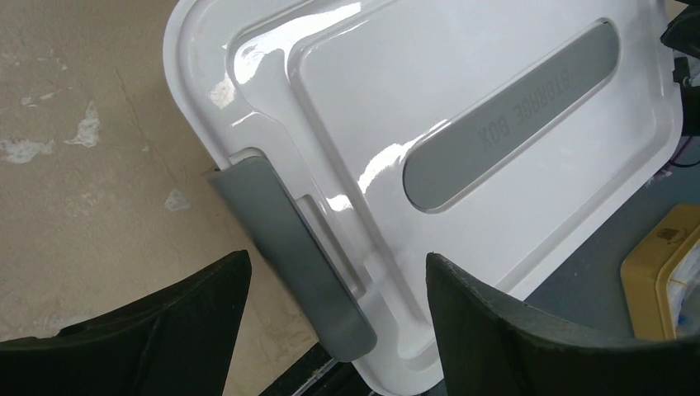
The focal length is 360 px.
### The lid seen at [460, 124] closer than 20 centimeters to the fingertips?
yes

